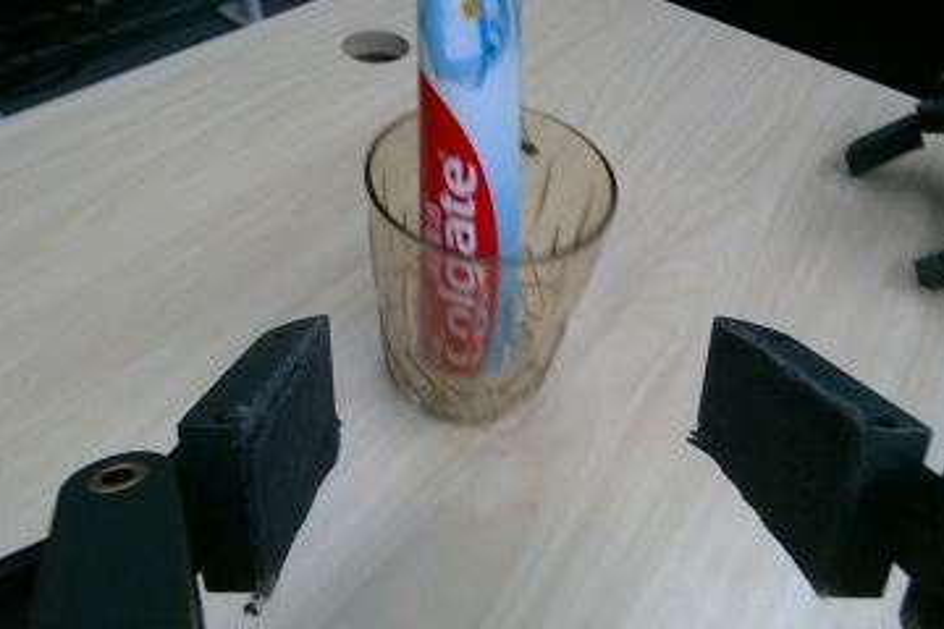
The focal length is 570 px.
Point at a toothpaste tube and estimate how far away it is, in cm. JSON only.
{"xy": [468, 27], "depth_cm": 14.8}
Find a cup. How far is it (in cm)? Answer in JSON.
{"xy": [567, 203], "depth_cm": 20.0}
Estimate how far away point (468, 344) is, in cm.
18.9
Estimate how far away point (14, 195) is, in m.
0.289
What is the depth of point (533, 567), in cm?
20.0
